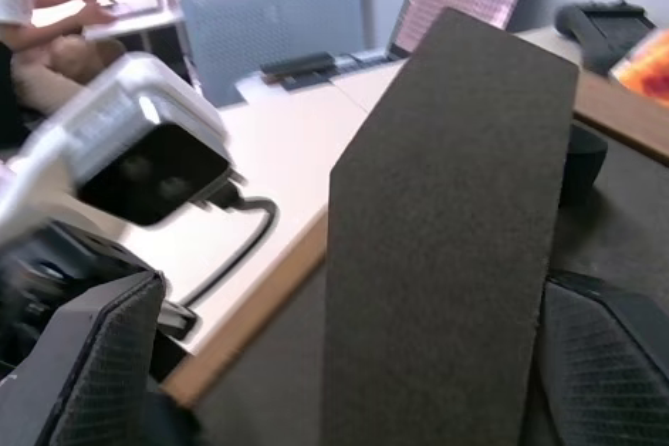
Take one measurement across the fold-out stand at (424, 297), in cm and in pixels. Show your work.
Physical size ~ 3.5 cm
Edge pixels: (327, 282), (537, 315)
Apparent size = sqrt((537 - 327)**2 + (315 - 282)**2) = 213 px
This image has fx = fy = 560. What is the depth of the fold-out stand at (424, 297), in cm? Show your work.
Distance from the camera = focal length * physical size / apparent size = 560 * 3.5 / 213 = 9.2 cm
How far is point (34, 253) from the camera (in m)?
0.165
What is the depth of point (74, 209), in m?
0.177
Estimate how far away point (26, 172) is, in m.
0.171
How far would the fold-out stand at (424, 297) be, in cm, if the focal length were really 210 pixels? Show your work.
Distance from the camera = focal length * physical size / apparent size = 210 * 3.5 / 213 = 3.5 cm
